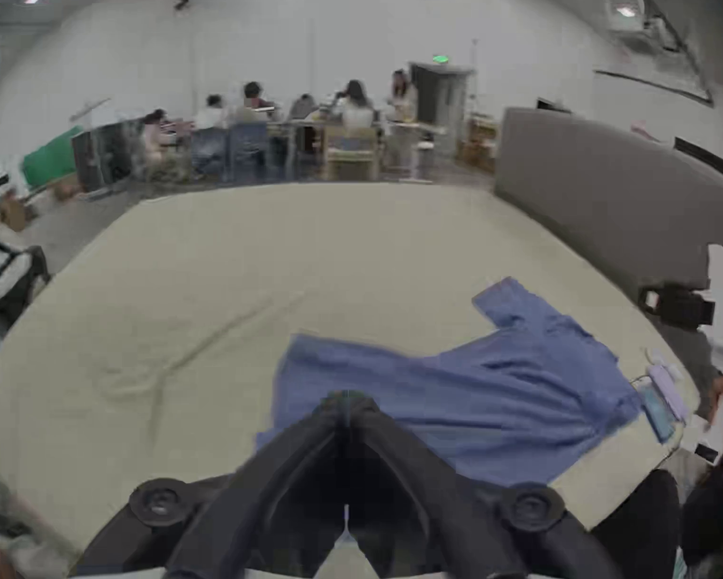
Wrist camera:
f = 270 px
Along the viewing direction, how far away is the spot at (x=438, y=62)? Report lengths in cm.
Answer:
431.0
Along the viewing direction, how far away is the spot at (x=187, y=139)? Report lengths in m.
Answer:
3.058
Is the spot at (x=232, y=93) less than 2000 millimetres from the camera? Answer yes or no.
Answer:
no
